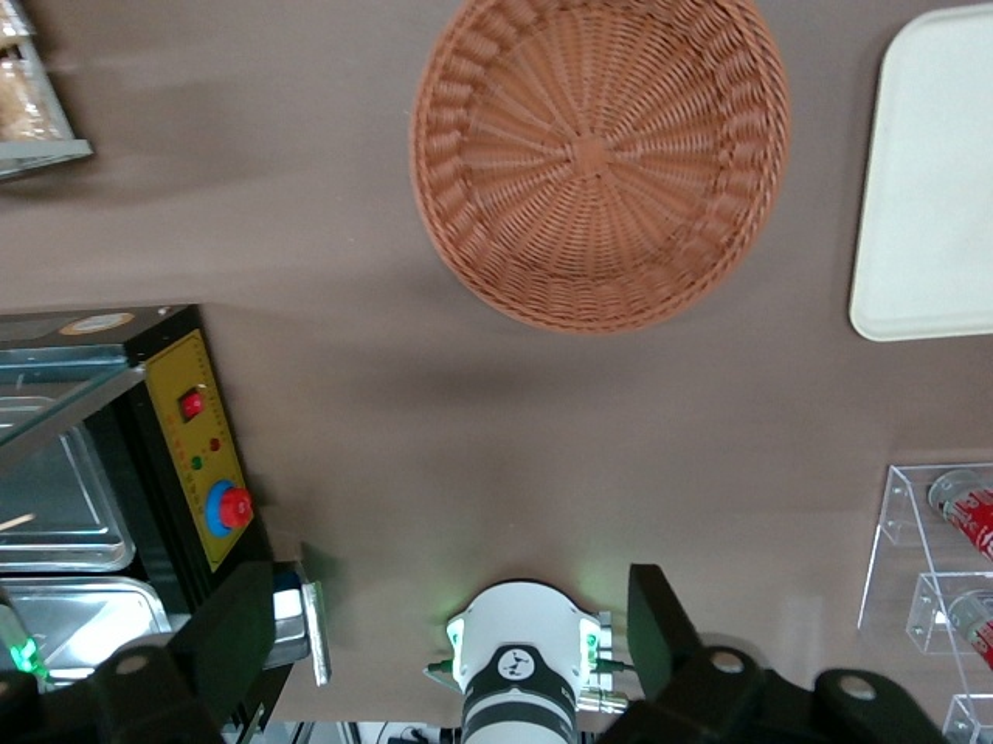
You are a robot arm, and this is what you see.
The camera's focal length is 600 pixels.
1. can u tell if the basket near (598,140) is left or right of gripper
Right
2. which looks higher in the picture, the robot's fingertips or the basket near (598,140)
The basket near (598,140)
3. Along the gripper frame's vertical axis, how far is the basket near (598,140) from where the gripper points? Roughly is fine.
Up 19cm
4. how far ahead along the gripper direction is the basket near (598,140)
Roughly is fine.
38cm
